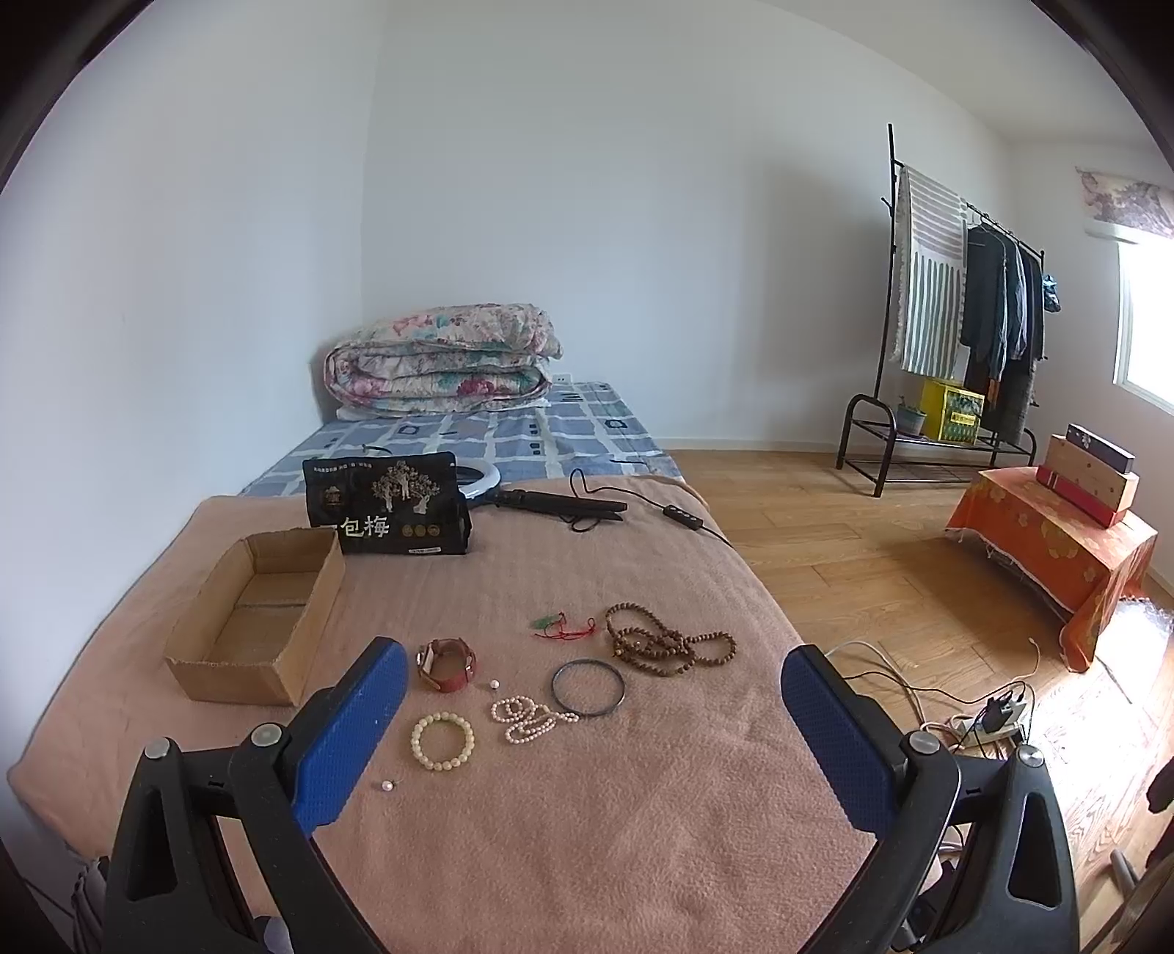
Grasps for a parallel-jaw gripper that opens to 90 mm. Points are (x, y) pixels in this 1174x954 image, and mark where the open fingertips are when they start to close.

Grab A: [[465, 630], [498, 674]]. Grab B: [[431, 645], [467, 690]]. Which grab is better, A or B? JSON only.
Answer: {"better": "B", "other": "misses"}

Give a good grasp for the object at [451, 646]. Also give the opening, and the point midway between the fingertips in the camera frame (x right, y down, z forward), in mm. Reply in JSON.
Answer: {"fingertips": [[406, 674], [484, 658]], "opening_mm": 81, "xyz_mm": [-143, 156, 415]}

